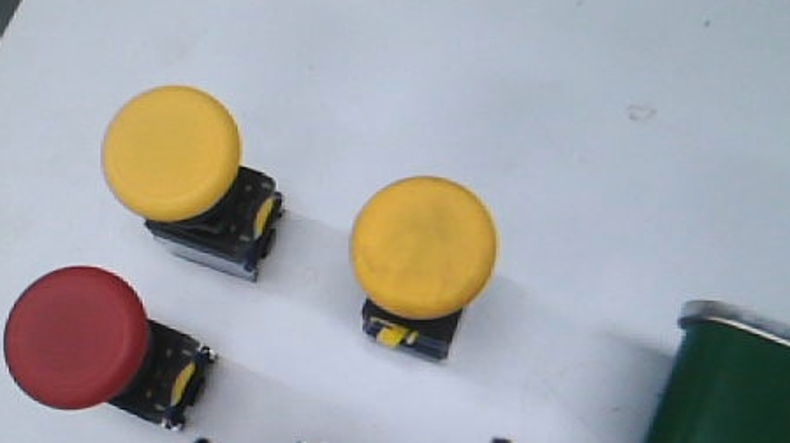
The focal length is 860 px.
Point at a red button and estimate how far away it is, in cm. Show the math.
Position in the image: (76, 329)
Endpoints: (6, 337), (148, 337)
Apparent size = 148 - 6 = 142 px
True size: about 3.8 cm
Depth = focal length * true size / apparent size = 860 * 3.8 / 142 = 23.0 cm
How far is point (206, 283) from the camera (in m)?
0.307
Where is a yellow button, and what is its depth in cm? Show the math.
Position in the image: (169, 148)
Endpoints: (102, 153), (240, 153)
Apparent size = 240 - 102 = 138 px
True size: about 3.8 cm
Depth = focal length * true size / apparent size = 860 * 3.8 / 138 = 23.7 cm
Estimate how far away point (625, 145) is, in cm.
30.3
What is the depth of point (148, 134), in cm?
23.7
